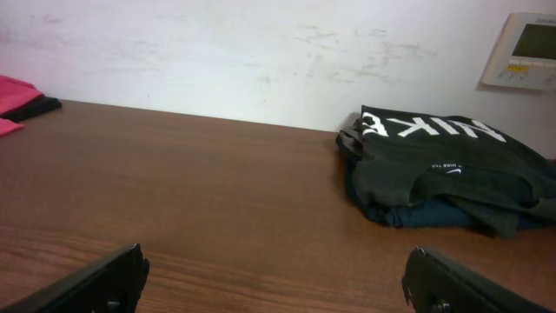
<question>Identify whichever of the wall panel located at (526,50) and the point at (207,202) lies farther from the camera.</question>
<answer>The wall panel located at (526,50)</answer>
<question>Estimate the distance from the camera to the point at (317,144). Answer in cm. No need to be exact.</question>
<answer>56 centimetres</answer>
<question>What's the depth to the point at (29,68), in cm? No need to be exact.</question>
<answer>63 centimetres</answer>
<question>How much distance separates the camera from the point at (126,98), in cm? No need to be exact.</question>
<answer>64 centimetres</answer>
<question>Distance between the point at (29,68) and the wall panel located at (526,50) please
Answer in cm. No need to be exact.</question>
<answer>101 centimetres</answer>
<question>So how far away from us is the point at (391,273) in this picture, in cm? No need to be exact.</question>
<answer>30 centimetres</answer>
